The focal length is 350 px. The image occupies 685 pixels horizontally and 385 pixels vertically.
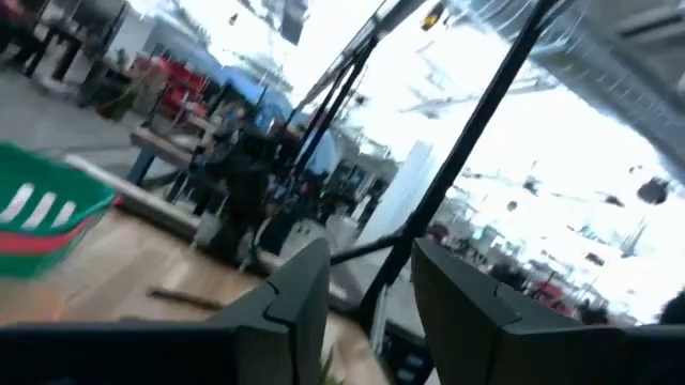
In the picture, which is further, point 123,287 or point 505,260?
point 505,260

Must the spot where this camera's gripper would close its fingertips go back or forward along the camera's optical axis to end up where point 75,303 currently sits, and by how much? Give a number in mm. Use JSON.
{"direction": "forward", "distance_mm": 282}

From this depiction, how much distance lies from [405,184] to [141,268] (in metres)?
3.56

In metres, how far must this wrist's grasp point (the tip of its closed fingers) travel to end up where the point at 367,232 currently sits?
3.98

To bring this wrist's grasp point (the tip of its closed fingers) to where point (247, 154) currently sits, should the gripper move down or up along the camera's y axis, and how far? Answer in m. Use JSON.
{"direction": "up", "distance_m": 0.096}

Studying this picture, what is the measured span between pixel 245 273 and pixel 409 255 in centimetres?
37.3

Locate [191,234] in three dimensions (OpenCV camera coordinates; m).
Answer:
(-0.323, 0.083, 0.727)

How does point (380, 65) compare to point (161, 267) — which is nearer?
point (161, 267)

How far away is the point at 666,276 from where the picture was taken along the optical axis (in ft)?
10.62

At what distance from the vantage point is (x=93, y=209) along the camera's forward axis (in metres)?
0.39

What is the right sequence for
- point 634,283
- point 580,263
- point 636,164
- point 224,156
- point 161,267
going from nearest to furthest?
1. point 161,267
2. point 224,156
3. point 636,164
4. point 634,283
5. point 580,263

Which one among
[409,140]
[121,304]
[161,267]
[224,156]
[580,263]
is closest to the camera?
[121,304]

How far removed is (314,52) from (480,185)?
103.62 inches

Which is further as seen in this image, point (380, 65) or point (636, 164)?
point (380, 65)

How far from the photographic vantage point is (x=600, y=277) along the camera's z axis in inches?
138.46

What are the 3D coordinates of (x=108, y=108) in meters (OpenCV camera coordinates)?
(-3.001, -1.104, 4.366)

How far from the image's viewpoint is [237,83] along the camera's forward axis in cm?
363.3

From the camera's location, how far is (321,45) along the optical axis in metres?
3.99

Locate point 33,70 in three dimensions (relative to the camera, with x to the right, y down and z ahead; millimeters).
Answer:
(-3715, -1498, 4103)

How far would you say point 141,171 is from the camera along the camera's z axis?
1.69m

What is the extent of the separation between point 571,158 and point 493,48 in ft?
4.73

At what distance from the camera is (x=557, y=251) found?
3.81 meters

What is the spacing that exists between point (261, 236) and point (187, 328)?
0.78 meters

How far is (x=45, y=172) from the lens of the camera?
0.47 m

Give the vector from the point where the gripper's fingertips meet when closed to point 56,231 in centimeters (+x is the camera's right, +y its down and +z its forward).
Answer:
(-28.5, 1.6, 21.8)

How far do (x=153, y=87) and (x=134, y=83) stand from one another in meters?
0.23

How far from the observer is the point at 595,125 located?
2918 millimetres
